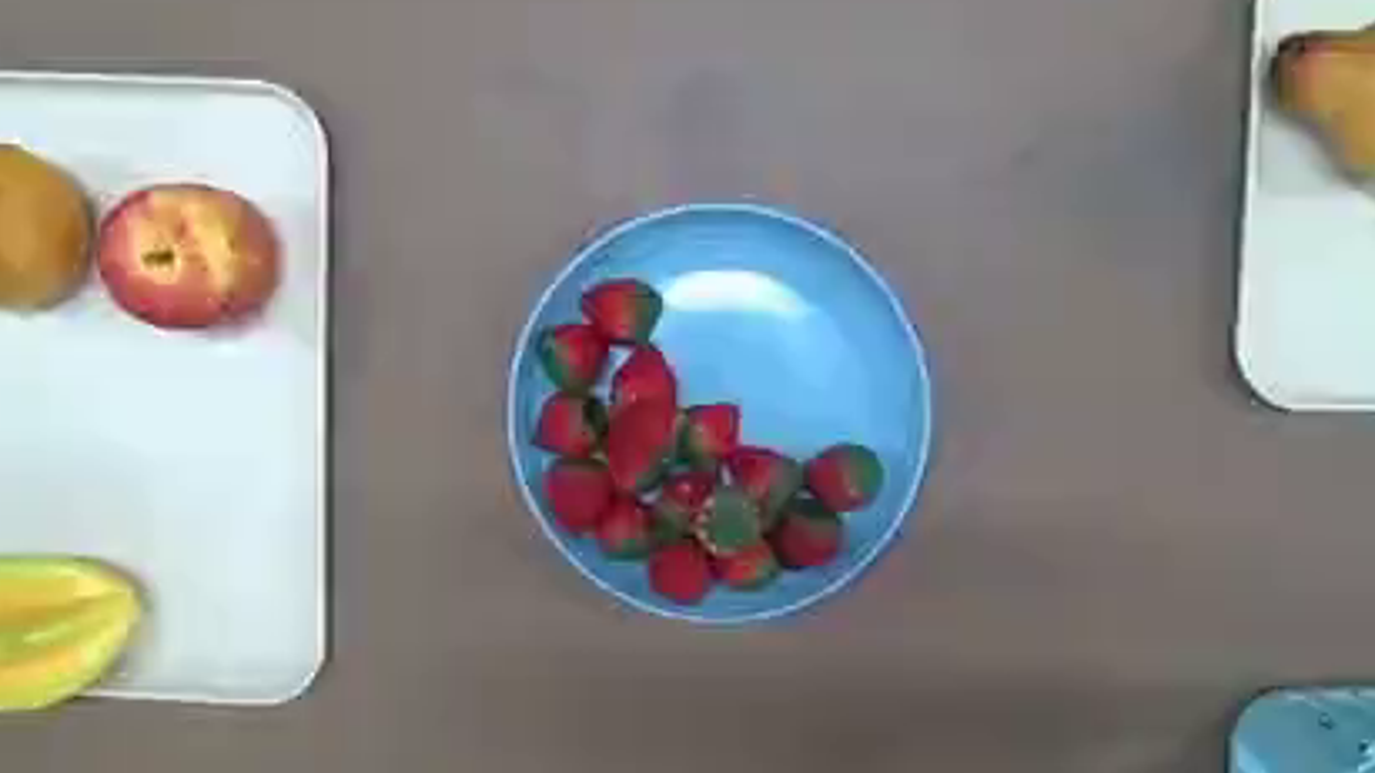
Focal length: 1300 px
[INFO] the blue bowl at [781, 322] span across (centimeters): 20
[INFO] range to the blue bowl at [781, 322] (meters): 0.62
